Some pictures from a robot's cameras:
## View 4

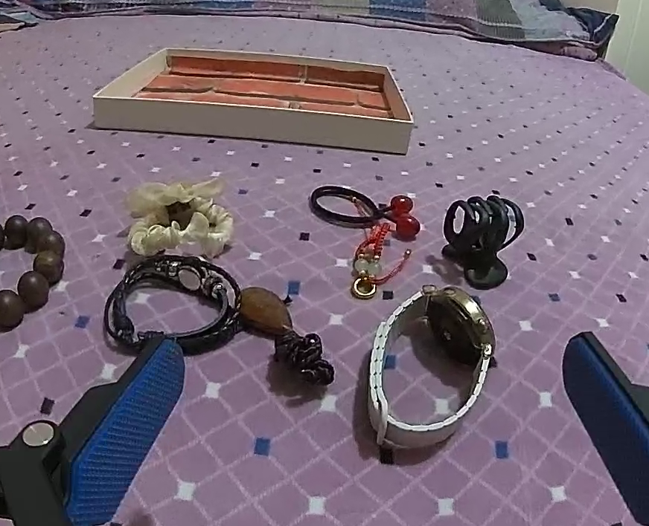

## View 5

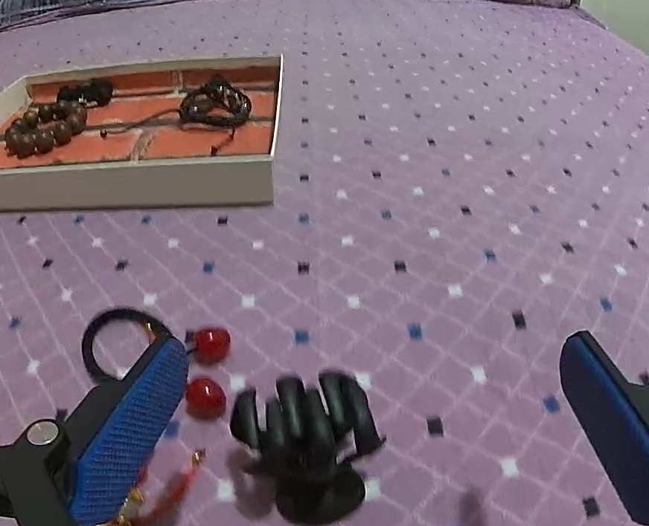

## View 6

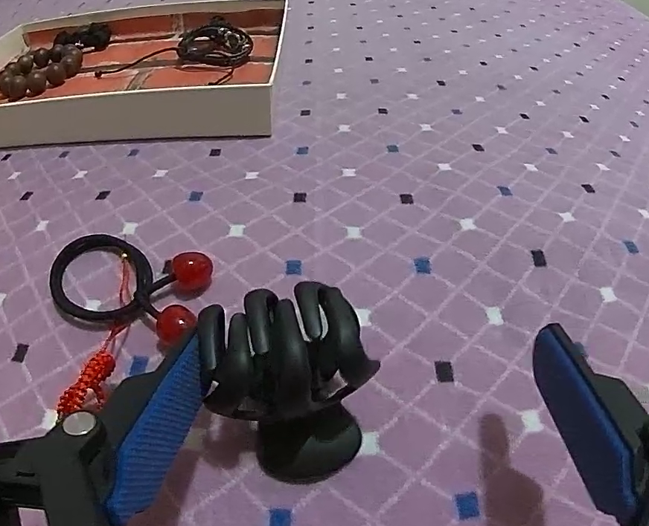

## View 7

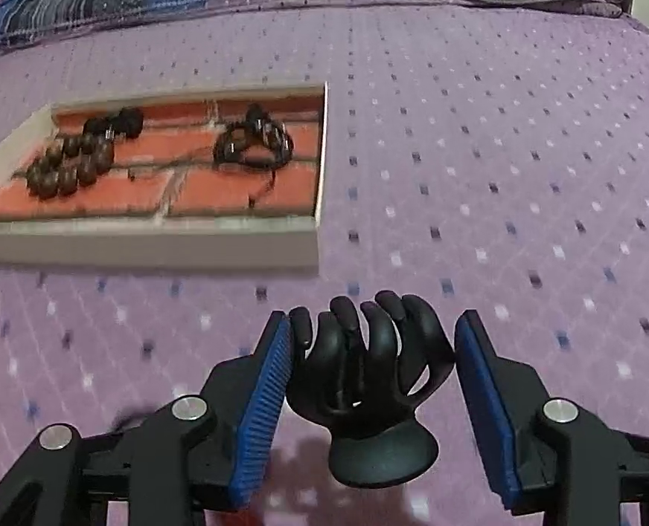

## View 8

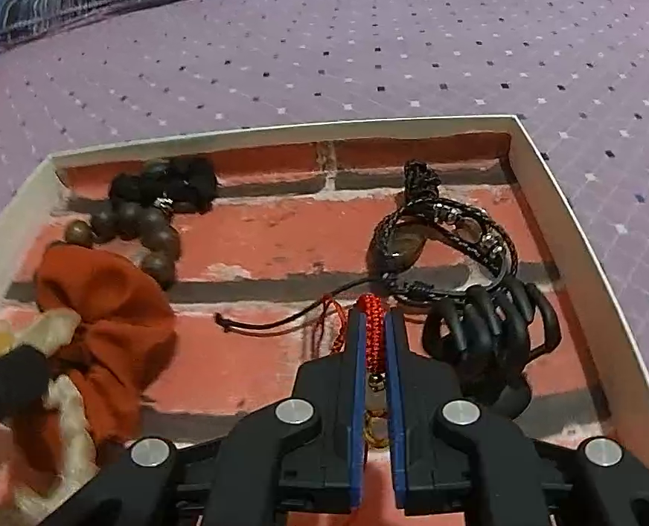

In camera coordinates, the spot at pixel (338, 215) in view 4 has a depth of 31.2cm.
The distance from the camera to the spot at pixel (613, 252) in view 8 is 21.1cm.
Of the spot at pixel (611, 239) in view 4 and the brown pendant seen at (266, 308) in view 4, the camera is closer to the brown pendant seen at (266, 308) in view 4.
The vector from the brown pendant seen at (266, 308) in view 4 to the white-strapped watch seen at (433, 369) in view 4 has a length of 8.9cm.
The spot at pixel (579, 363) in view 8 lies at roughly 17.2cm from the camera.
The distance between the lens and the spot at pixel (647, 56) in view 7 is 64.6cm.
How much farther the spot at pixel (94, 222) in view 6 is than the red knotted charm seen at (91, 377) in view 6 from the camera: 8.4cm.
